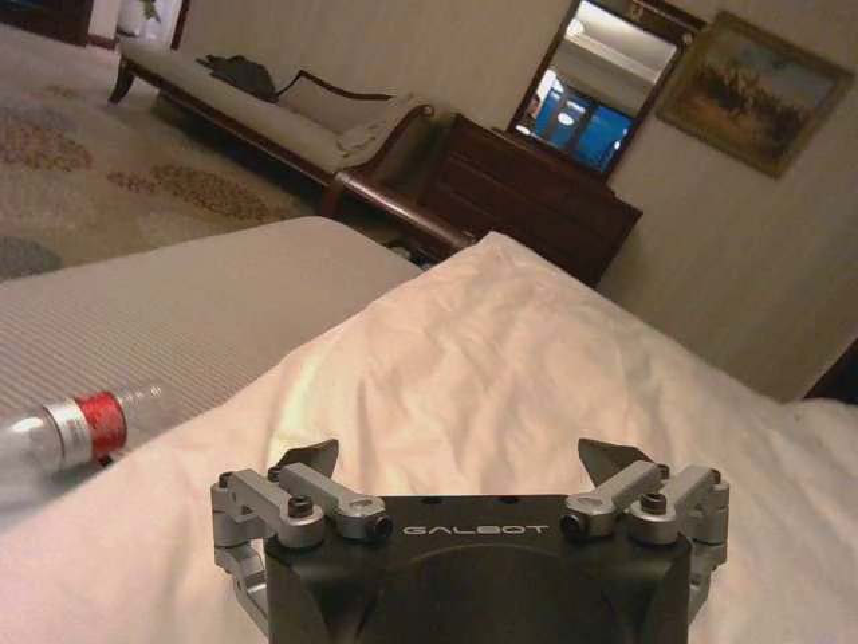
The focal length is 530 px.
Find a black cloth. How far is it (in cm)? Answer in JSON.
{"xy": [246, 74], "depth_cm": 319.4}
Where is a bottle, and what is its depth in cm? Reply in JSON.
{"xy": [63, 435], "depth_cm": 46.6}
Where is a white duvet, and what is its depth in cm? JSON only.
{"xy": [469, 379], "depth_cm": 66.2}
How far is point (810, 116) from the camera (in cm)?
286.3
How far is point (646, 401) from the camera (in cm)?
90.3
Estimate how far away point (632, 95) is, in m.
3.015
